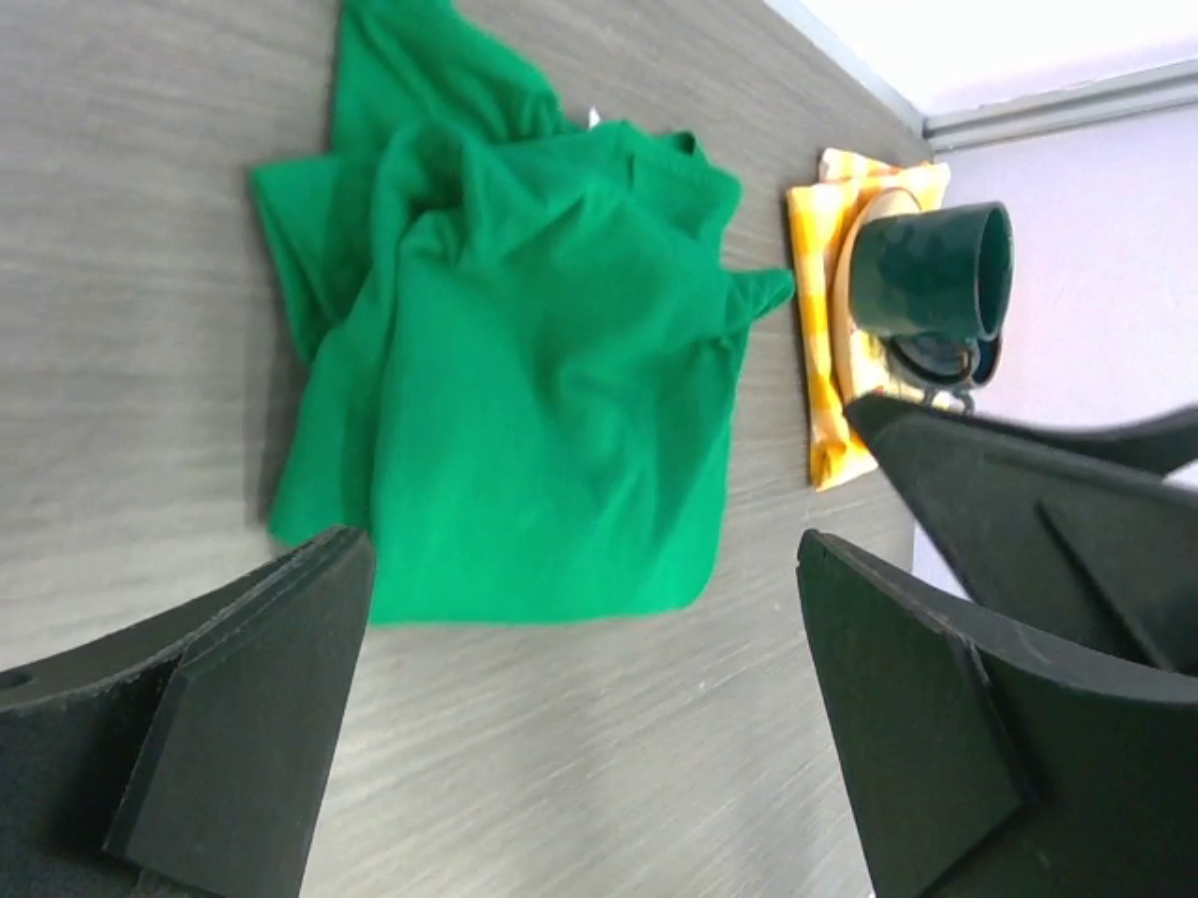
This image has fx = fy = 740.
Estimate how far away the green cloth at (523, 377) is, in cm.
26.5
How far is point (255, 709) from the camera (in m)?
0.097
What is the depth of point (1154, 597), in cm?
15.5
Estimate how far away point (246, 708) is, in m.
0.094
